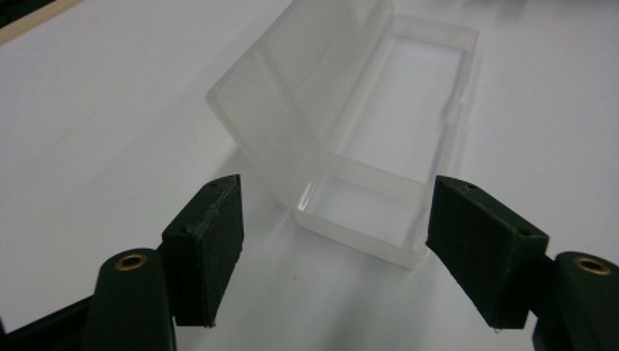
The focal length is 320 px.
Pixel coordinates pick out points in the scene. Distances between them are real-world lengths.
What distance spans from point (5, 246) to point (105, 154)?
76 millimetres

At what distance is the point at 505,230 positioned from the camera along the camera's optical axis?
0.07 metres

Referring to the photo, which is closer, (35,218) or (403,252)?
(403,252)

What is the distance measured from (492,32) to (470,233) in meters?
0.29

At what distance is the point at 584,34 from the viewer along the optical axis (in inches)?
11.26

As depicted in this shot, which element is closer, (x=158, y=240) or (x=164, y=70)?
(x=158, y=240)

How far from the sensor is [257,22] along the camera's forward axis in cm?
31.2

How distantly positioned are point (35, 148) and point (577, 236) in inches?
14.03

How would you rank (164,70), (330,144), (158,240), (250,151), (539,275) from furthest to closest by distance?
(164,70)
(330,144)
(158,240)
(250,151)
(539,275)

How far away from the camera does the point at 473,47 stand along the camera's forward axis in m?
0.27

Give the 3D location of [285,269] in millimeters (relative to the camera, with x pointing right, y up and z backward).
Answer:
(-13, -51, -172)

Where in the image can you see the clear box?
(380, 139)

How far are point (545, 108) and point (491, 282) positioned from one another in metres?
0.22

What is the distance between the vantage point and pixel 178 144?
0.737ft

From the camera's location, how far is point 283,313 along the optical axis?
160mm

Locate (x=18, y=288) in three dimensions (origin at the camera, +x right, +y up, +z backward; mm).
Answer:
(-157, -61, -170)

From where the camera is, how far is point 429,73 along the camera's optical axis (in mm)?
261

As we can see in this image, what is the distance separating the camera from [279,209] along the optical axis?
19.3 cm
